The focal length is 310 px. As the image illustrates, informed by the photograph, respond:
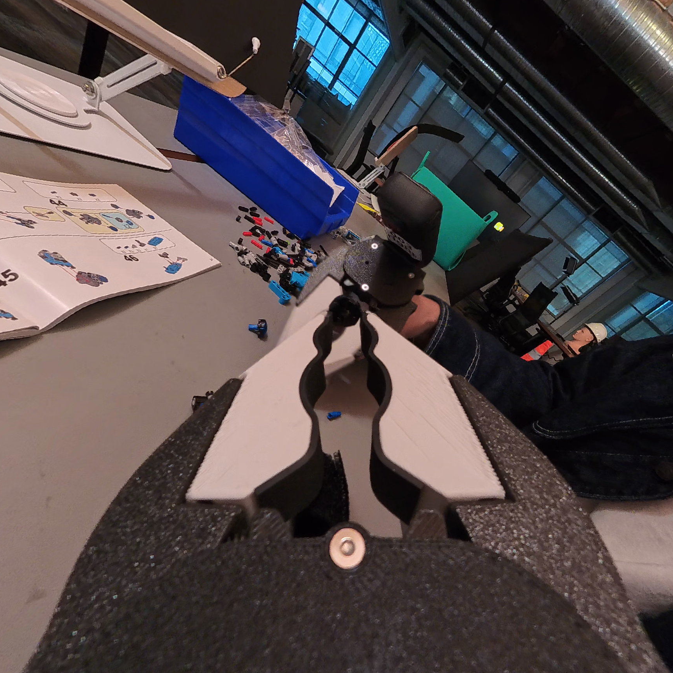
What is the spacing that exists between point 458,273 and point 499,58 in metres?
5.043

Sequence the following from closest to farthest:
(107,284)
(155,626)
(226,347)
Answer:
1. (155,626)
2. (107,284)
3. (226,347)

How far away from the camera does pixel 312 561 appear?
0.049 m

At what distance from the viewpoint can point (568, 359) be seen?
41.4 centimetres

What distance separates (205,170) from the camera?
1.705 ft

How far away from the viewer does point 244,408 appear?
0.277 feet

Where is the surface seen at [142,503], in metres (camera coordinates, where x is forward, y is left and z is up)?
(0.063, 0.038, -0.033)

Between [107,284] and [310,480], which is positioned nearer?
[310,480]

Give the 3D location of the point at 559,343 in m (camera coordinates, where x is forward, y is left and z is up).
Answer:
(3.126, -2.325, -0.081)

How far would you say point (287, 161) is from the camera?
49.5 cm

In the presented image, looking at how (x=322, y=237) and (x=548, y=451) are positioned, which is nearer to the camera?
(x=548, y=451)

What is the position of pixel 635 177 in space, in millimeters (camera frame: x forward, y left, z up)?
(3988, -3953, 2077)

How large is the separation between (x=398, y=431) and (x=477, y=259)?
1.355 metres

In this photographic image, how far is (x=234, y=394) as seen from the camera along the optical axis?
89 mm

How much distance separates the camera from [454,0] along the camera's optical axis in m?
4.223

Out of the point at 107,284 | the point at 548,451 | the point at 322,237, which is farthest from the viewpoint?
the point at 322,237

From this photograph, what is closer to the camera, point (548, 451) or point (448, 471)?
point (448, 471)

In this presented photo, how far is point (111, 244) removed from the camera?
263mm

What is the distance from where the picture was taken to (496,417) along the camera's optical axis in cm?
7.9

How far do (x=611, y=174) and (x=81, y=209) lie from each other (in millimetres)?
6107

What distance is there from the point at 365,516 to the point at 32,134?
445 mm

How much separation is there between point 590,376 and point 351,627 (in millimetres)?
458

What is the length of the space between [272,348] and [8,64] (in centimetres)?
43.8
